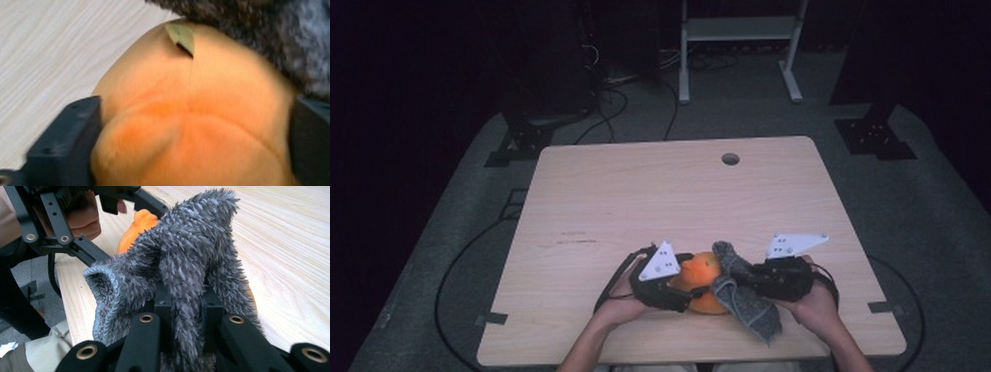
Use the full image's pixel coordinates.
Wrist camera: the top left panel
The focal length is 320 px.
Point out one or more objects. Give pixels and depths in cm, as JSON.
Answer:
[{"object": "plush", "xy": [202, 90], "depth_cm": 8.5}]

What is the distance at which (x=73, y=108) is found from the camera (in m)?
0.09

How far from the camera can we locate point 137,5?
0.35 metres

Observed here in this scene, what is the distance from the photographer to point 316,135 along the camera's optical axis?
82 millimetres

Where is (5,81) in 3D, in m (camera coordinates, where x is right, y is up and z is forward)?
(-0.139, 0.009, 0.275)

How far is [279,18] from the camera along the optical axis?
11.4 centimetres

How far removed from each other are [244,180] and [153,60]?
43 mm

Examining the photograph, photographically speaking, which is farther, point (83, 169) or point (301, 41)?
point (301, 41)

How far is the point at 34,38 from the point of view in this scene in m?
0.32

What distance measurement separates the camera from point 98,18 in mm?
337

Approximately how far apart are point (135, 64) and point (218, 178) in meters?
0.04

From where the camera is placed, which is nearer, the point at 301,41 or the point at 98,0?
the point at 301,41

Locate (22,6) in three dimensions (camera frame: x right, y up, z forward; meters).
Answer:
(-0.164, 0.100, 0.367)

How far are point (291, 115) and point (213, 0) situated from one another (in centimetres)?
4.5

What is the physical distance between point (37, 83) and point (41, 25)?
9.3 cm

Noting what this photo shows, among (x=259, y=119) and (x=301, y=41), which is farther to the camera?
(x=301, y=41)

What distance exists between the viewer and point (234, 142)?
82mm

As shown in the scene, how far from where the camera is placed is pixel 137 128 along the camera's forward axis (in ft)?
0.26
